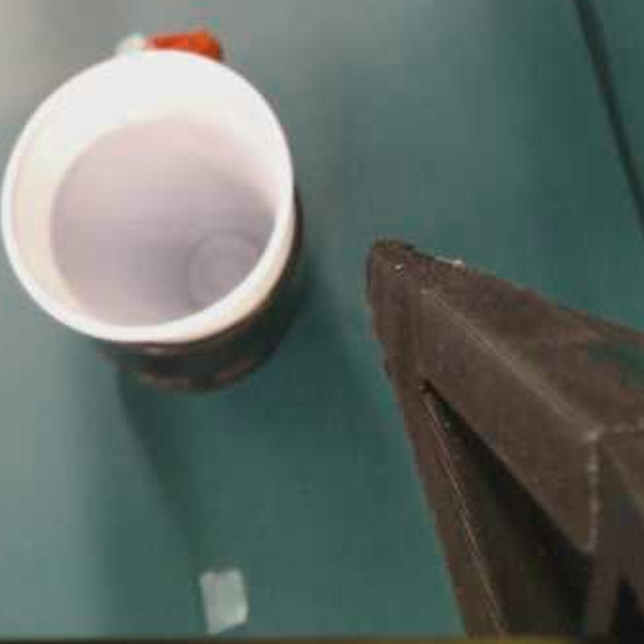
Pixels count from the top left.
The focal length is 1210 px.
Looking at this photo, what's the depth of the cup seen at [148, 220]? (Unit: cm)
36.8

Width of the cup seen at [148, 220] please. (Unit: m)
0.076

